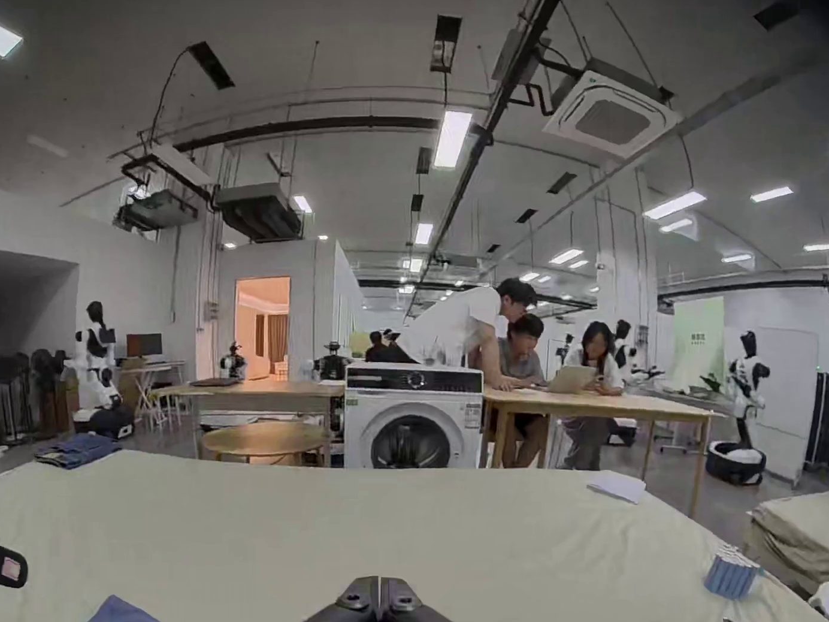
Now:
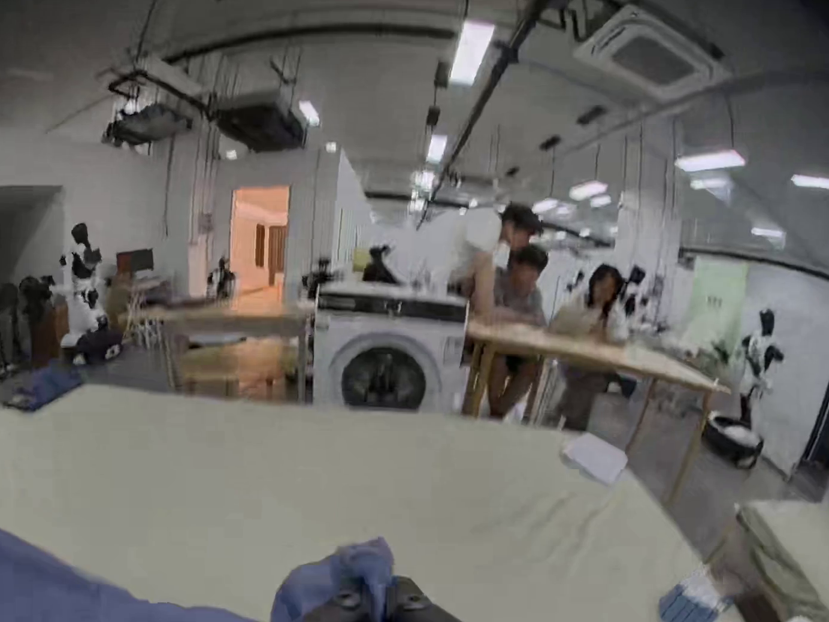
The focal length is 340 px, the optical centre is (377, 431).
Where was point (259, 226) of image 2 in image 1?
[258, 316]
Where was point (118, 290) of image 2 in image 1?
[128, 372]
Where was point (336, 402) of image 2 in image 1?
[369, 469]
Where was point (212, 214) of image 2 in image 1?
[217, 302]
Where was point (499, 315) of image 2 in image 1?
[505, 381]
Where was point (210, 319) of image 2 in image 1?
[240, 395]
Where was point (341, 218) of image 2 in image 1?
[339, 305]
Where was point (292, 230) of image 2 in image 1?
[293, 318]
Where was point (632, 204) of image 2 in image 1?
[608, 262]
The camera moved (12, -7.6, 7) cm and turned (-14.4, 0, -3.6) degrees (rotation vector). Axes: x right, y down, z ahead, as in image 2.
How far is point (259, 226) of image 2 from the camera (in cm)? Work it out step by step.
Same point in image 1: (258, 316)
Lens distortion: too large to triangulate
Depth ≈ 527.3 cm
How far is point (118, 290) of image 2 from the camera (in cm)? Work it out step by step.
Same point in image 1: (128, 372)
Lens distortion: too large to triangulate
Depth ≈ 332.4 cm
